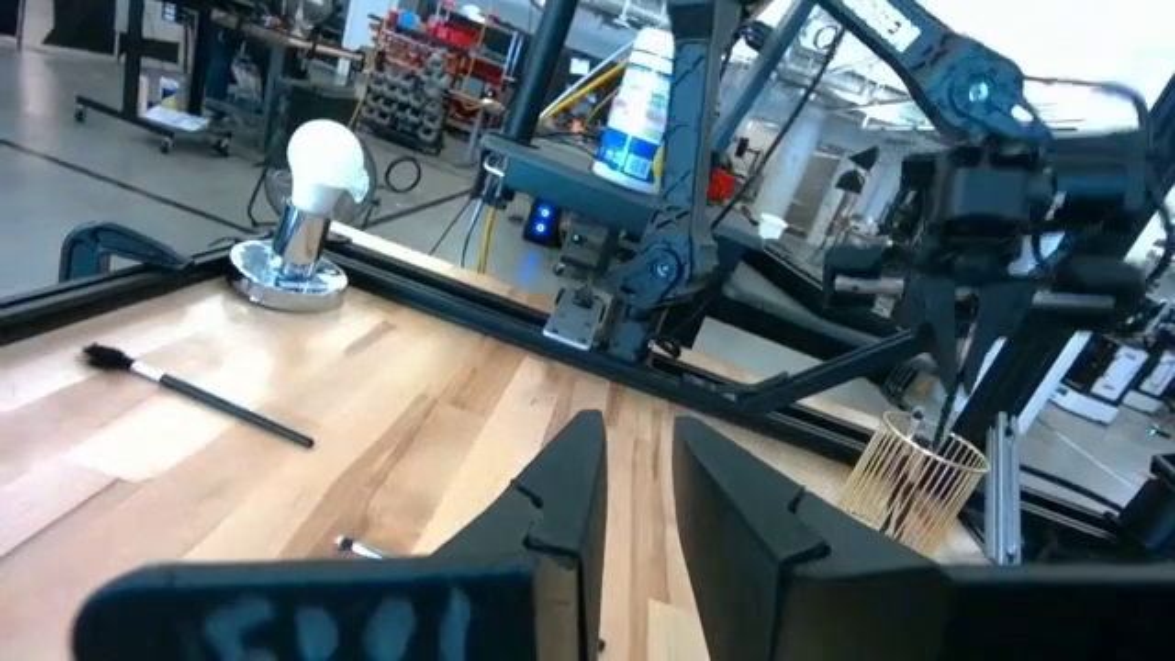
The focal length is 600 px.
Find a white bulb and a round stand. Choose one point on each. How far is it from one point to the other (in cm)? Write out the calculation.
White bulb: pixel (324, 153), depth ≈ 47.8 cm
Round stand: pixel (307, 294), depth ≈ 50.3 cm
Gap in the image plane ≈ 11.5 cm
Depth gap = 50.3 - 47.8 = 2.5 cm
Straight-line distance = √(gap in the image plane² + depth gap²) = √(11.5² + 2.5²) = 11.8 cm
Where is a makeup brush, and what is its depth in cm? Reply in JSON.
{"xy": [107, 358], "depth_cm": 35.9}
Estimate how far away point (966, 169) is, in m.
0.41
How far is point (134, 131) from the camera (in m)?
3.54
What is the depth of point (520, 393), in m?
0.51
